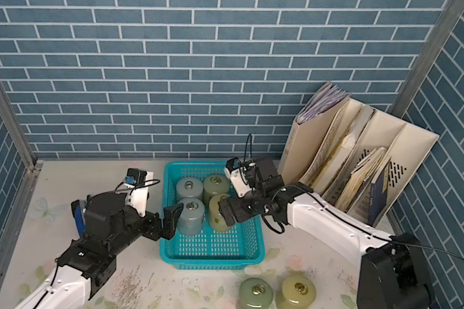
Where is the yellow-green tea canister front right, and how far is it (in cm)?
(295, 296), 83.9 cm
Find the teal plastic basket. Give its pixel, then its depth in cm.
(172, 172), 108.7 cm
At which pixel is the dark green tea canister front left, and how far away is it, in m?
(253, 299), 0.840 m
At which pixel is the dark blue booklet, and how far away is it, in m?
(378, 201), 0.978 m
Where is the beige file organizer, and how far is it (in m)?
(356, 156), 1.095 m
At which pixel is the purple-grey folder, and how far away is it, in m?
(330, 94), 0.991 m
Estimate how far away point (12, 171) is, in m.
1.177
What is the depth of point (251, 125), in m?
1.164
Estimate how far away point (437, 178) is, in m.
0.954
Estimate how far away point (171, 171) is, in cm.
108.4
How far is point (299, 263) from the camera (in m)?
0.992
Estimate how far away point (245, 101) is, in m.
1.091
